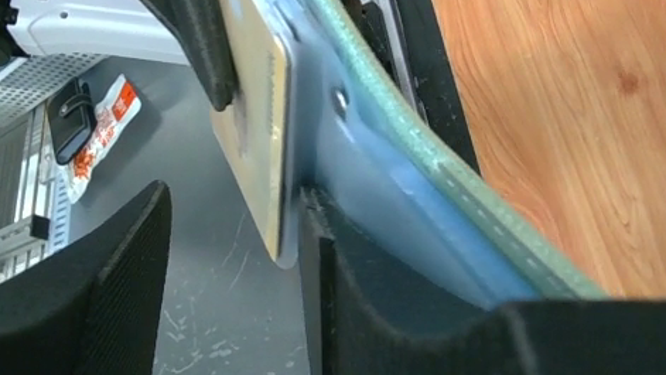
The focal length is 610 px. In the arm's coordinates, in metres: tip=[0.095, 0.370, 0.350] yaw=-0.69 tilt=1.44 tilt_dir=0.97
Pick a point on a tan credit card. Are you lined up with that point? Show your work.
Tan credit card: pixel (255, 119)
Spot straight below the gripper: (254, 206)
Offset right in the picture ≈ 0.015 m
Offset up in the picture ≈ 0.011 m
Picture right, in the arm's axes = (cos(yaw), sin(yaw)) = (cos(-0.69), sin(-0.69)) = (0.771, -0.637)
Picture up, in the arm's axes = (-sin(yaw), cos(yaw)) = (0.637, 0.771)
Move = offset right * picture right + offset up * picture up = 0.015 * (0.771, -0.637) + 0.011 * (0.637, 0.771) = (0.019, -0.001) m
New position = tip + move = (0.095, 0.370) + (0.019, -0.001) = (0.114, 0.369) m
Distance to move = sqrt(0.019^2 + (-0.001)^2) = 0.019 m
Lined up (within 0.02 m)? 0.019 < 0.02, so yes
